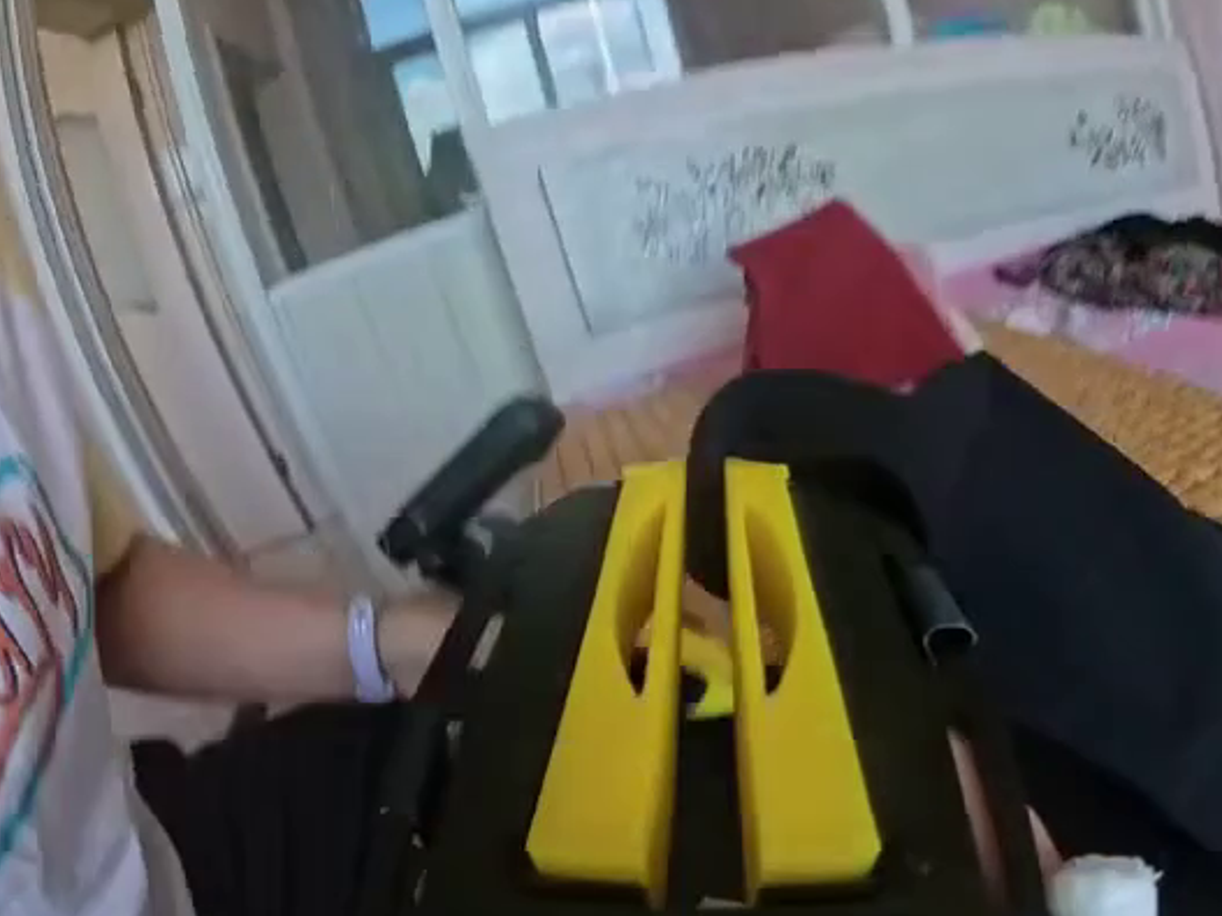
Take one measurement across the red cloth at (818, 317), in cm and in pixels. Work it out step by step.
Actual span ≈ 21.5 cm
Endpoints: (744, 352), (912, 274)
Apparent span = √((912 − 744)² + (352 − 274)²) = 185 px
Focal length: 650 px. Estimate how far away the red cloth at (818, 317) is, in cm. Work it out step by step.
Depth = focal length × actual span ÷ apparent span = 650 × 21.5 ÷ 185 = 75.5 cm
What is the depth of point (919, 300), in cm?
67.5
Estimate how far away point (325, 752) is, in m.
0.34
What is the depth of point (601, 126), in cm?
98.0
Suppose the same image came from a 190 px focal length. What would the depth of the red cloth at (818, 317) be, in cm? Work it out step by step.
Depth = focal length × actual span ÷ apparent span = 190 × 21.5 ÷ 185 = 22.1 cm
